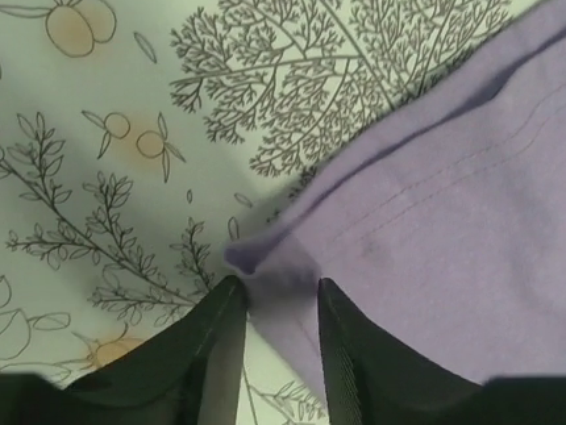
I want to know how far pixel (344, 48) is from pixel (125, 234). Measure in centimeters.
About 7.4 cm, straight-line.

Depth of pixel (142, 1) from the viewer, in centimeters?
It's roughly 11.4 cm from the lens.

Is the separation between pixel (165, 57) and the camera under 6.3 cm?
No

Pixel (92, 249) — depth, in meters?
0.136 m or so.

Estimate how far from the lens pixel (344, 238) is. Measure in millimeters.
That's 149 mm.

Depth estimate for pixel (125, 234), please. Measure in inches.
About 5.4 in.

